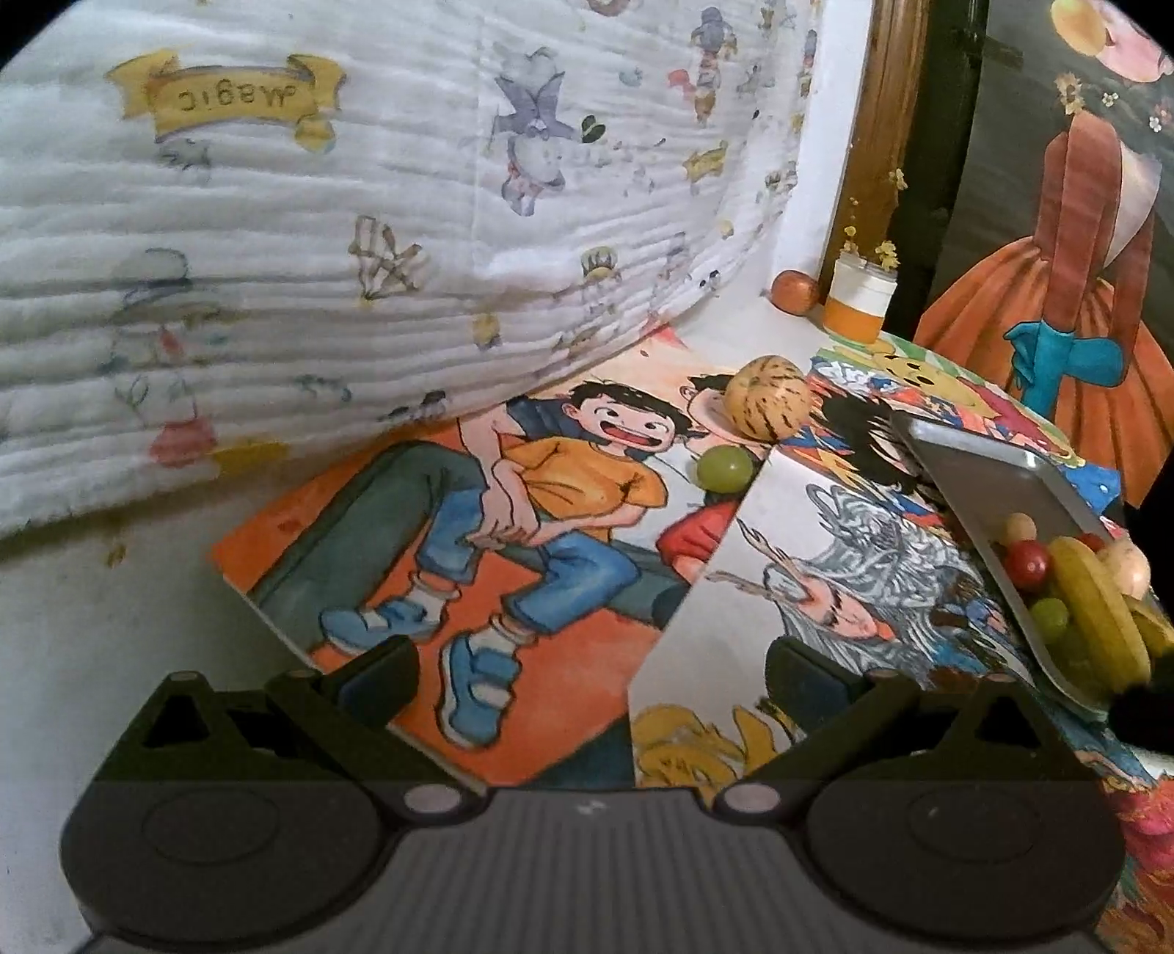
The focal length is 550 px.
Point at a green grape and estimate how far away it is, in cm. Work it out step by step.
Location: (725, 468)
Endpoints: (725, 496), (727, 446)
Size in the image = √((727 - 725)² + (496 - 446)²) = 50 px
True size ≈ 2.5 cm
Distance from the camera = focal length × true size / size in the image = 550 × 2.5 / 50 = 27.5 cm
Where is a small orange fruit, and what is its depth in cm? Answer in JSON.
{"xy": [795, 292], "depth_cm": 62.4}
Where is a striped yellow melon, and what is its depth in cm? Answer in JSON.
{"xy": [767, 401], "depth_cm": 29.6}
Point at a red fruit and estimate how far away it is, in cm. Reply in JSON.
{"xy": [1028, 563], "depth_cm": 23.1}
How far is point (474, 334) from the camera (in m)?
0.215
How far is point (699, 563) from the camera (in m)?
0.220
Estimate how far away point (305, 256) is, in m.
0.136
